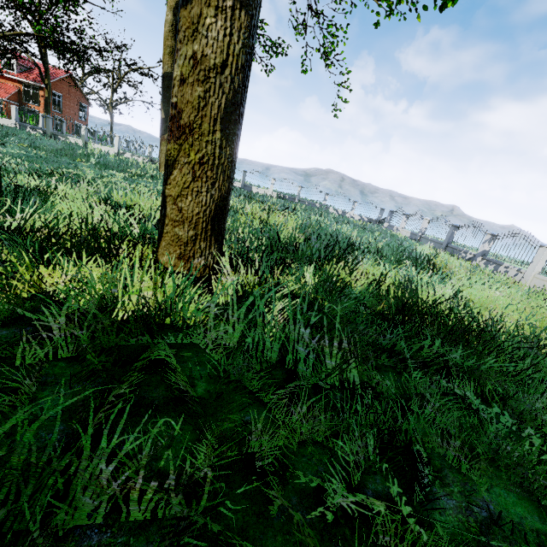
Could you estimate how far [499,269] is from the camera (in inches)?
571

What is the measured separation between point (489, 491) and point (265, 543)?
1.80 m

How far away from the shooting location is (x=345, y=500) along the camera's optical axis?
63.7 inches

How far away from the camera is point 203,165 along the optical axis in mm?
3273

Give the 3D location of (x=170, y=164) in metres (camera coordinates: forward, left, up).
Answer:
(3.33, 1.25, 1.33)

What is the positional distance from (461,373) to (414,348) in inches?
22.6

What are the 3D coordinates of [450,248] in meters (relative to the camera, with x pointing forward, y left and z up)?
(18.41, -11.94, 1.70)

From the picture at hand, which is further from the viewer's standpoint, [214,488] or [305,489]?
[305,489]

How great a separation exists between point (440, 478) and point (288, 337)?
5.70 ft

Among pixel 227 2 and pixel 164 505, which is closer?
pixel 164 505

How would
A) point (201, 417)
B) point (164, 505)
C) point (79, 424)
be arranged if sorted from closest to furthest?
1. point (164, 505)
2. point (79, 424)
3. point (201, 417)

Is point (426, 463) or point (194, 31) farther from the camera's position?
point (194, 31)

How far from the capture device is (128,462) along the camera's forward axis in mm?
1532

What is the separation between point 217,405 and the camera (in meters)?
2.16

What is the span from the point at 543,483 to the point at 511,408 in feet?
3.52

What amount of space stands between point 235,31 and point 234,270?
3.20m

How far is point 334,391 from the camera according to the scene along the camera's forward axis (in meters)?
2.63

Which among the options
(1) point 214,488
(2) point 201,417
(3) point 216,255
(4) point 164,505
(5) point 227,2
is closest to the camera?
(4) point 164,505

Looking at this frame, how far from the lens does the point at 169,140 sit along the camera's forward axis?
10.6 ft

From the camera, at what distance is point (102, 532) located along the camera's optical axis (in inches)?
50.9

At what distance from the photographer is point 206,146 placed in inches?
126

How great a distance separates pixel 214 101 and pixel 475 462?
427 cm

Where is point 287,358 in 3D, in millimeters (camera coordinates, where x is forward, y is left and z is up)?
(2834, -146, -881)
